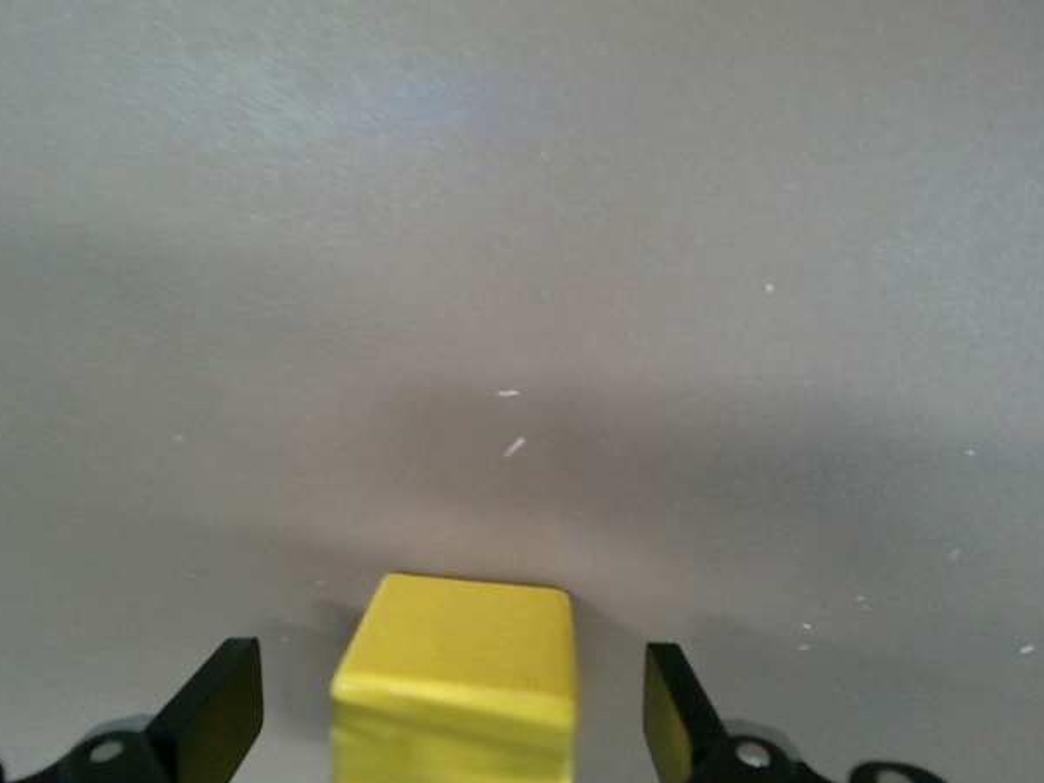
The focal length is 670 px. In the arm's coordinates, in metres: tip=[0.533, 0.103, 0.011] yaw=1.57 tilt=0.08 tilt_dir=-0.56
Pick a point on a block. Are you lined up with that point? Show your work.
Block: pixel (453, 692)
Spot straight below the gripper: (459, 660)
Offset right in the image: about 0.002 m
Offset up in the image: about 0.010 m, ignoring height (the point only appears below the landing spot because of the viewpoint)
Image right, in the arm's axes = (cos(yaw), sin(yaw)) = (cos(1.57), sin(1.57)) = (0.001, 1.000)
Image up, in the arm's axes = (-sin(yaw), cos(yaw)) = (-1.000, 0.001)
Move = offset right * image right + offset up * image up = 0.002 * (0.001, 1.000) + 0.010 * (-1.000, 0.001) = (-0.010, 0.002) m
Goal = tip + move = (0.533, 0.103) + (-0.010, 0.002) = (0.523, 0.105) m
Distance to move = sqrt((-0.010)^2 + 0.002^2) = 0.010 m
Lined up (within 0.02 m)? 0.010 < 0.02, so yes
